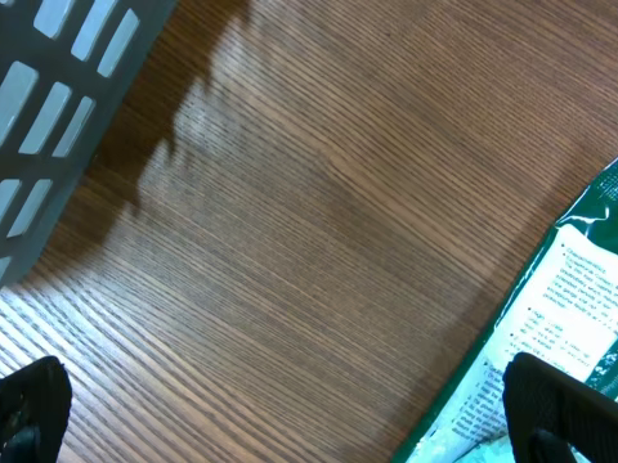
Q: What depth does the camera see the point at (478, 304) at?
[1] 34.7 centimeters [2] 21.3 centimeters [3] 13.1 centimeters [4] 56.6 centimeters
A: [2] 21.3 centimeters
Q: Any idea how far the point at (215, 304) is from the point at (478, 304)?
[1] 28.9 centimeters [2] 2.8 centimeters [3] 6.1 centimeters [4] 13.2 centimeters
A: [4] 13.2 centimeters
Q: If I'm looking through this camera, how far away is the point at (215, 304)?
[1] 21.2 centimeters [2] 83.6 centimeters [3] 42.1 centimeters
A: [1] 21.2 centimeters
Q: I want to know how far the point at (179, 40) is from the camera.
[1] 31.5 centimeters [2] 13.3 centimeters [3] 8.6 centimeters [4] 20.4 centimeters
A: [4] 20.4 centimeters
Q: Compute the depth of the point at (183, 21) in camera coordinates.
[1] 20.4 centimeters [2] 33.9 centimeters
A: [1] 20.4 centimeters
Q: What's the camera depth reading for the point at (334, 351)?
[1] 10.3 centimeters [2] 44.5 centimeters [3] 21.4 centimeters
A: [3] 21.4 centimeters
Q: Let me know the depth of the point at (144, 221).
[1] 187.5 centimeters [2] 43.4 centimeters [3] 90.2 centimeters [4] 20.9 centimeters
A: [4] 20.9 centimeters
